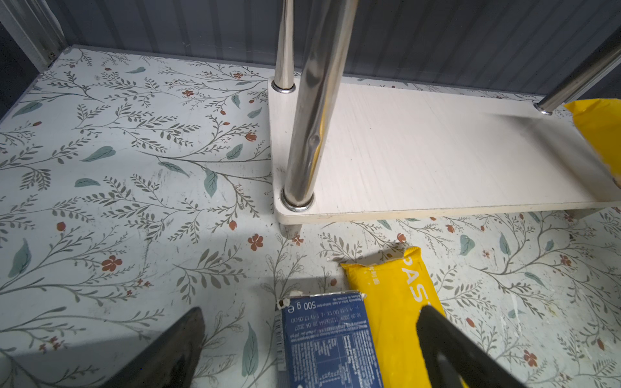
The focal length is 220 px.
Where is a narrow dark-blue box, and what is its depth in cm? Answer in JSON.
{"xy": [329, 343], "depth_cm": 16.6}
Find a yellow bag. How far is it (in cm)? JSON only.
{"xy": [393, 302], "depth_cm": 19.7}
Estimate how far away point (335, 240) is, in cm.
25.0
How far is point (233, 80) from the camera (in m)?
0.374
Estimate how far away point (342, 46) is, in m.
0.094
